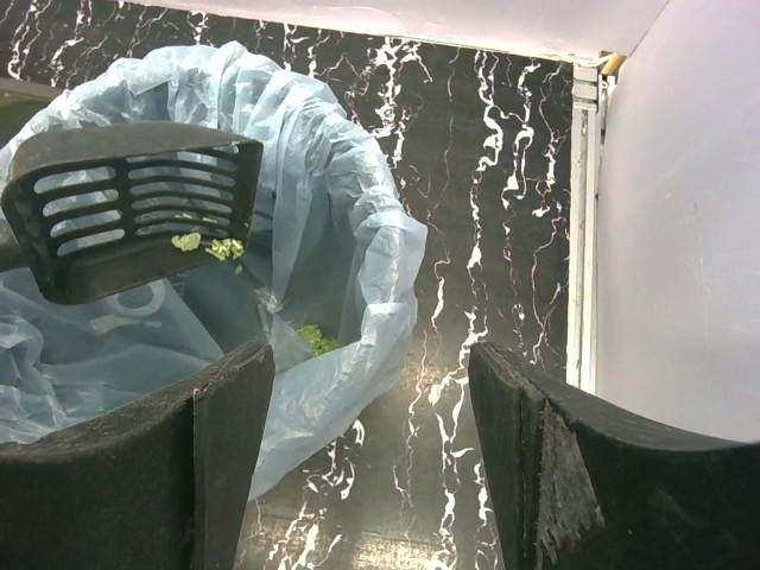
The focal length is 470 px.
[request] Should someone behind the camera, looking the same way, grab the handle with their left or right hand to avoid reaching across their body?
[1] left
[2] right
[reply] 1
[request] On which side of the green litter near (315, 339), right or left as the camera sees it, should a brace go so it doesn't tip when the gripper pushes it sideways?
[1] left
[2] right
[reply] 1
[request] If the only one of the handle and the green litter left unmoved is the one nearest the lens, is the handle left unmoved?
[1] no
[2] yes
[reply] 2
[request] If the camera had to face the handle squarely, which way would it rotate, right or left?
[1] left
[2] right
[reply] 1
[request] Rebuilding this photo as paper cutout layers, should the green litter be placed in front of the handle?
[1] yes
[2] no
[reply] 2
